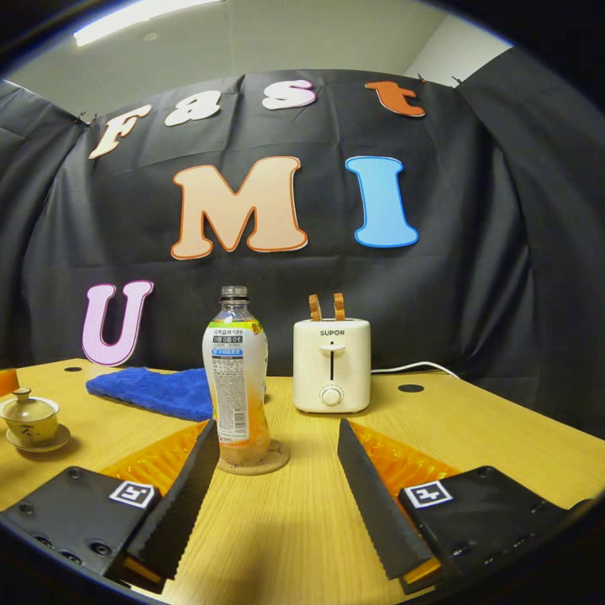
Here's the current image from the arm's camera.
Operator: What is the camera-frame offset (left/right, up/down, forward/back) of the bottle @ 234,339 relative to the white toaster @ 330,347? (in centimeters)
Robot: left: 11.3 cm, up: 3.5 cm and back: 16.0 cm
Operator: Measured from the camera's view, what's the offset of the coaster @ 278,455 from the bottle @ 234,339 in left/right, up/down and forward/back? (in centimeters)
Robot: right: 3.7 cm, down: 16.8 cm and forward: 4.6 cm
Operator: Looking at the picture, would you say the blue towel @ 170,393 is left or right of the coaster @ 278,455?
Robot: left
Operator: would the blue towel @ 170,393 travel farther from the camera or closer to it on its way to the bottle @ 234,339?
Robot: closer
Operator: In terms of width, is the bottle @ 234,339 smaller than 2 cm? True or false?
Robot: false
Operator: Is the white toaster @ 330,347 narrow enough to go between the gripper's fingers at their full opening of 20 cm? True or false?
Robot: true
